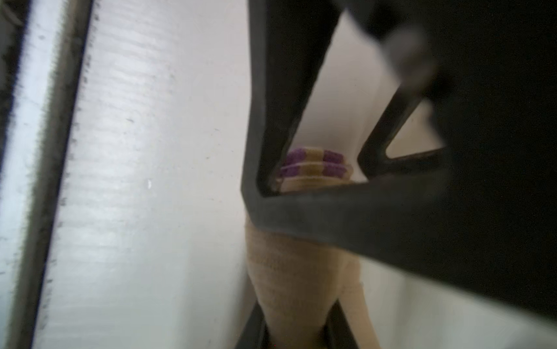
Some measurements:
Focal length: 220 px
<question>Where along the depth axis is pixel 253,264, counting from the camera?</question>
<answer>77 millimeters</answer>
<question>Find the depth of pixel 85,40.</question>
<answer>89 millimeters</answer>
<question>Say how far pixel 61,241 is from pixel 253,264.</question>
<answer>75 millimeters</answer>
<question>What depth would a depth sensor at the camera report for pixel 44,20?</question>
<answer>84 millimeters</answer>
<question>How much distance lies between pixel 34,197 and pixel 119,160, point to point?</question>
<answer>28 millimeters</answer>
